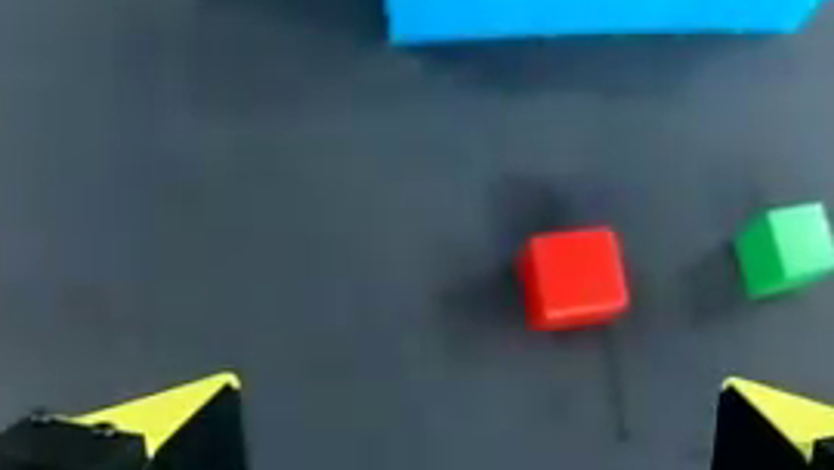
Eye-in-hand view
- Work out how far the red cube at pixel (569, 276) is from the camera's viewpoint.
- 224mm
- Could you work out the distance between the red cube at pixel (569, 276) and the green cube at pixel (792, 245)?
- 97mm
- Can I get the width of the red cube at pixel (569, 276)?
- 37mm
- From this vantage point, how far off is the green cube at pixel (792, 245)?
- 241mm
